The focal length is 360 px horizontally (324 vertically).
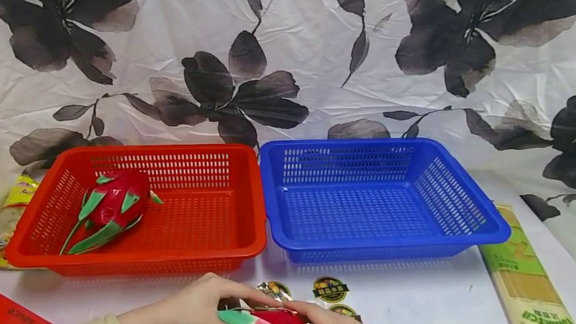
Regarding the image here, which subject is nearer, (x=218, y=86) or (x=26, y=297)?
(x=26, y=297)

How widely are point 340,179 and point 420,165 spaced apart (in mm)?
155

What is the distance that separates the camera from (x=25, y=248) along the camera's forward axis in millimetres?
448

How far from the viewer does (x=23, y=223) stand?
470 mm

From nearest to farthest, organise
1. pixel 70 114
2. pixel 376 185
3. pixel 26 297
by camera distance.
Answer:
pixel 26 297 < pixel 70 114 < pixel 376 185

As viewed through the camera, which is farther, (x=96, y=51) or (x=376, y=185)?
(x=376, y=185)

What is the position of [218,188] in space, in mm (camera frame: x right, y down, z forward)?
(-137, 58, 696)

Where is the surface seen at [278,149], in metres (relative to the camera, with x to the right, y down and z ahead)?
(-0.020, -0.027, 0.669)

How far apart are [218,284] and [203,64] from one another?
1.355 feet

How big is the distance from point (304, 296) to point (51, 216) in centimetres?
41.4

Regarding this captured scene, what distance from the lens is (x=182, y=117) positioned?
68.5 cm

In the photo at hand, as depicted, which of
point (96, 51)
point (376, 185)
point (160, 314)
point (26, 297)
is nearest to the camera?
point (160, 314)

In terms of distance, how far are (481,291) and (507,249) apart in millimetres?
95

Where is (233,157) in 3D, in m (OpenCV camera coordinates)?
(-0.102, -0.010, 0.661)

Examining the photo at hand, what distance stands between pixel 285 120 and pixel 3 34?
1.596ft

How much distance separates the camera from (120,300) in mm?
508

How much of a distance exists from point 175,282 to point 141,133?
34.5 centimetres

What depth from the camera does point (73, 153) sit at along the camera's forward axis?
1.950 feet

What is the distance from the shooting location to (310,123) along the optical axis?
69.5cm

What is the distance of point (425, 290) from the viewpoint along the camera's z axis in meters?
0.575

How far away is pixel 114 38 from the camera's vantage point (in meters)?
0.562

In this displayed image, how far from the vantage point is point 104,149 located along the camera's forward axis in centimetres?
64.8
